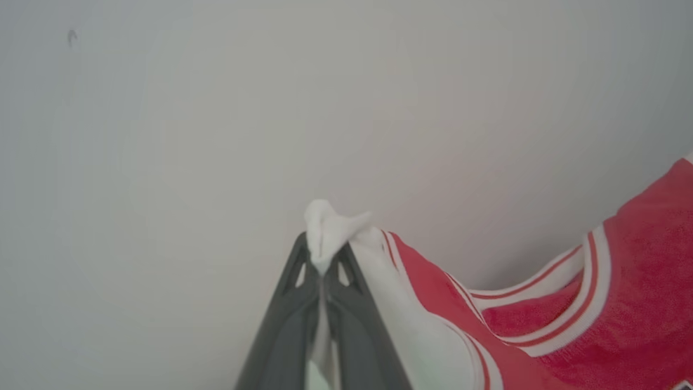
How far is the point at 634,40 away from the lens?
0.847ft

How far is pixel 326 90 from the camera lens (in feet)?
0.835

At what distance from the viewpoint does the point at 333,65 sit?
0.253m

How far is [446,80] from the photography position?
0.254 meters

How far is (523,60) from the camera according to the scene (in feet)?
0.876

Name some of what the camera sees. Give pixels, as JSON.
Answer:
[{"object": "shirt", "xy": [616, 319]}]

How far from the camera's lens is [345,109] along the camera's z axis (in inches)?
10.05

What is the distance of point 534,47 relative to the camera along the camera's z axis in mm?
266
